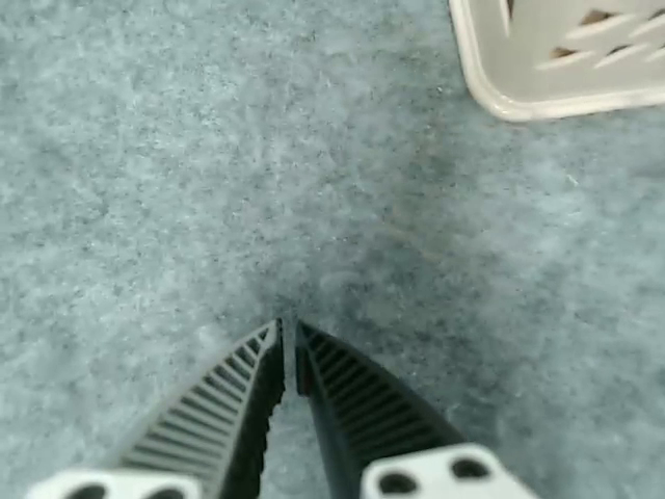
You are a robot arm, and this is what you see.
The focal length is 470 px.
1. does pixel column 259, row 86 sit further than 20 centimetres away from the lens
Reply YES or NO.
NO
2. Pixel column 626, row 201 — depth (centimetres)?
The depth is 14.0 centimetres.
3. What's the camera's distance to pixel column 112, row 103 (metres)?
It's about 0.150 metres away.
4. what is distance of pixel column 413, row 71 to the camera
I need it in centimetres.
About 14.8 centimetres from the camera.
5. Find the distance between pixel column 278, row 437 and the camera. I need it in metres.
About 0.133 metres from the camera.
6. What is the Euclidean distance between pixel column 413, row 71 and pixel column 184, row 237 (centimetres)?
It comes to 8.8 centimetres.
